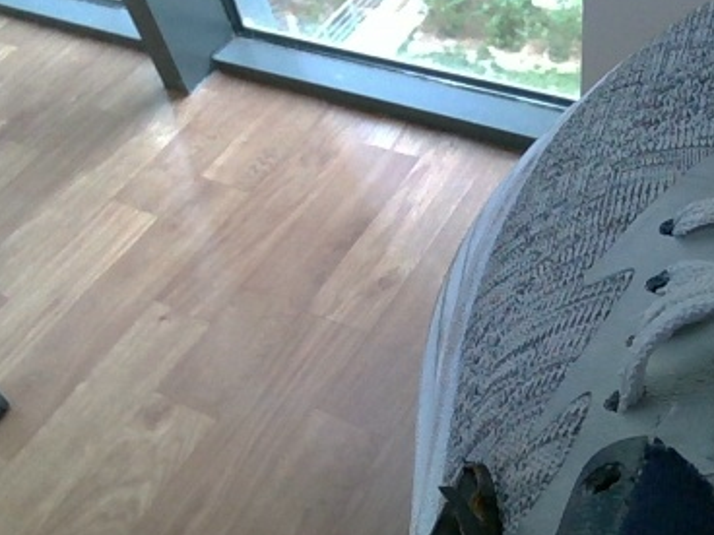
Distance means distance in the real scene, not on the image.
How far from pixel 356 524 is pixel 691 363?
82.1cm

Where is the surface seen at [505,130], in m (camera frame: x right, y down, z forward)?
(0.232, -0.211, 1.203)

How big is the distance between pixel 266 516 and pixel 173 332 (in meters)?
0.33

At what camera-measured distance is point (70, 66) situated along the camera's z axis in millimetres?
1673

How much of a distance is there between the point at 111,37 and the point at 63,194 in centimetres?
44.7

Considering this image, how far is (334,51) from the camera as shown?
145.1 centimetres

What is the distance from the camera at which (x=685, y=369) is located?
81 mm

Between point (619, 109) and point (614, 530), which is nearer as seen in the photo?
point (614, 530)

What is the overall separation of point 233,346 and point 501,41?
0.63 metres

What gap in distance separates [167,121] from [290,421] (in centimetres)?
72.6

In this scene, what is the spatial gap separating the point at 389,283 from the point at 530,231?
951mm

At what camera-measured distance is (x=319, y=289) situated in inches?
43.62

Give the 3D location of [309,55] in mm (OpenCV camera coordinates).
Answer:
(-84, -386, 1457)

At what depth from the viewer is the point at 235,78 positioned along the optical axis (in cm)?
151.8

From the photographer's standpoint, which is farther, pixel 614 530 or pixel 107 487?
pixel 107 487

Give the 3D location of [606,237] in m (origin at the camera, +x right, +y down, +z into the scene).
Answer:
(0.040, -0.005, 0.123)

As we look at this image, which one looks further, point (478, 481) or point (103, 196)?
point (103, 196)

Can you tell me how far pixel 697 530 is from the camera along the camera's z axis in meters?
0.06

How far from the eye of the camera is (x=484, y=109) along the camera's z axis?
1.25 meters

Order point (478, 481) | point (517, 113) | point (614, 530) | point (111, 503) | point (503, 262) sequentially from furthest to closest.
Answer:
point (517, 113), point (111, 503), point (503, 262), point (478, 481), point (614, 530)

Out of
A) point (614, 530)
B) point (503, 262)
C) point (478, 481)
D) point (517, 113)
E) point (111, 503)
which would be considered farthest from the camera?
point (517, 113)

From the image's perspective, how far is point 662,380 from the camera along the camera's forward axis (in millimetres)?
82

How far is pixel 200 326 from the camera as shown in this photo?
110.8 cm
